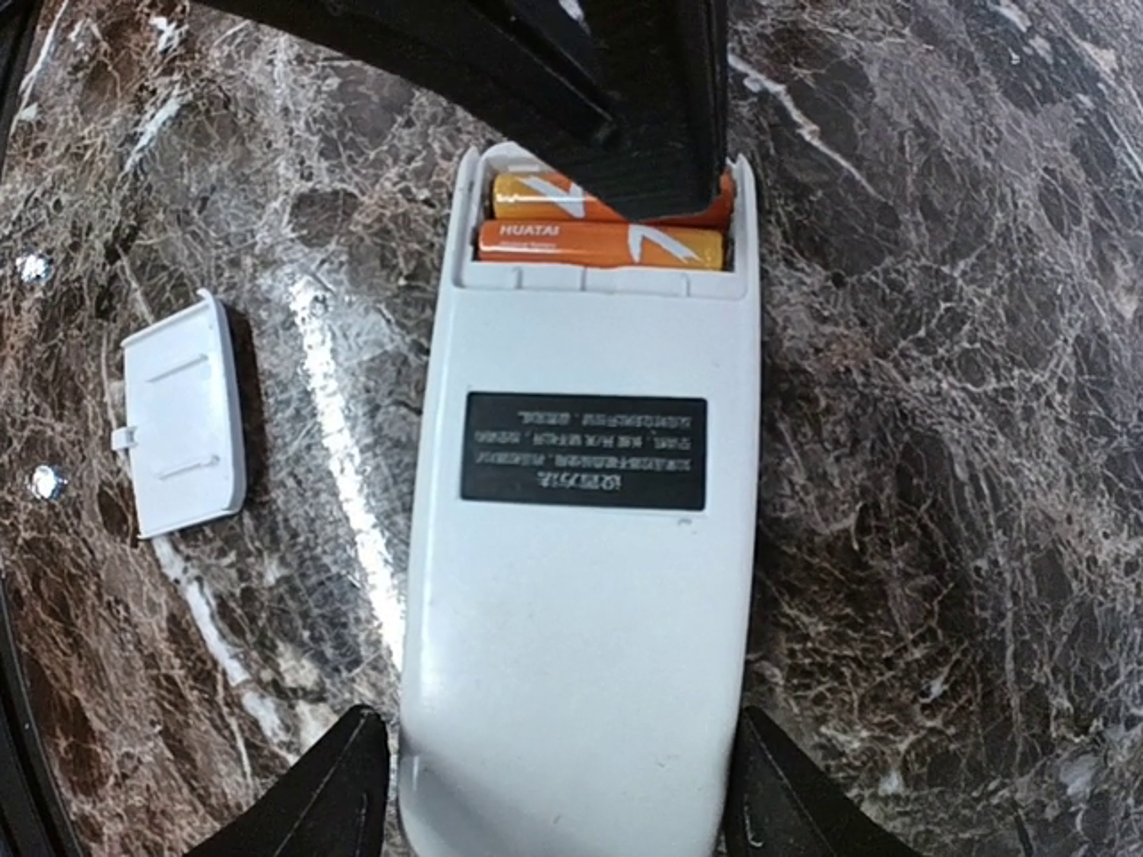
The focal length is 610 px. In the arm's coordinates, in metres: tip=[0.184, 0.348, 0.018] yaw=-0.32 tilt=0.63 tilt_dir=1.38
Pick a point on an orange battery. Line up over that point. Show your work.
Orange battery: pixel (597, 245)
Going straight down, the gripper lands at: (556, 740)
Offset right in the picture ≈ 0.008 m
Offset up in the picture ≈ 0.082 m
Picture right, in the arm's axes = (cos(yaw), sin(yaw)) = (cos(-0.32), sin(-0.32)) = (0.949, -0.315)
Picture up, in the arm's axes = (-sin(yaw), cos(yaw)) = (0.315, 0.949)
Move = offset right × picture right + offset up × picture up = 0.008 × (0.949, -0.315) + 0.082 × (0.315, 0.949) = (0.033, 0.075) m
Goal = tip + move = (0.184, 0.348) + (0.033, 0.075) = (0.217, 0.423) m
Length of the move = √(0.033² + 0.075²) = 0.082 m
Lined up to begin with (within 0.02 m)? 0.082 ≥ 0.02, so no
